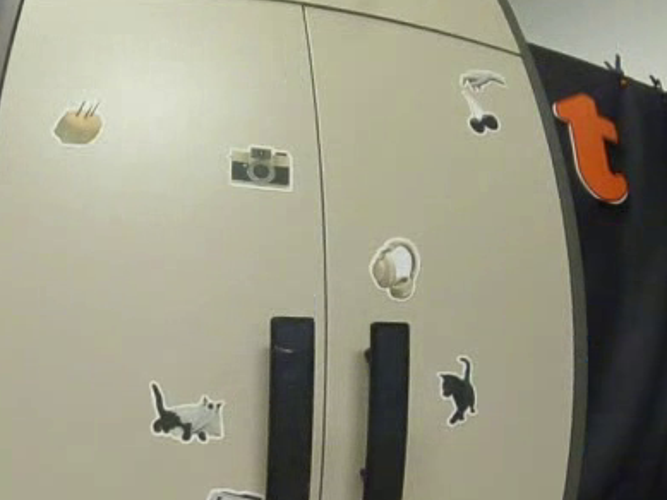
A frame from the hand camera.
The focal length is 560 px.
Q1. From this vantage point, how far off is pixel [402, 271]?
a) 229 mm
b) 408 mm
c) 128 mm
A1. b

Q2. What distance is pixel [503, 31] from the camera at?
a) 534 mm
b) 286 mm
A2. a

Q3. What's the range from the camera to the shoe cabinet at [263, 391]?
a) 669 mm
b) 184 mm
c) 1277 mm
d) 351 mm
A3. d

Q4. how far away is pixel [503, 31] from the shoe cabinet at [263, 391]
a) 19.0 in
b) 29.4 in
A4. a

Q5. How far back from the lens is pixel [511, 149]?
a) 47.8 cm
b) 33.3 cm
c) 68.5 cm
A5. a

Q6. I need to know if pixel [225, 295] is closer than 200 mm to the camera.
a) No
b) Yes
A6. a

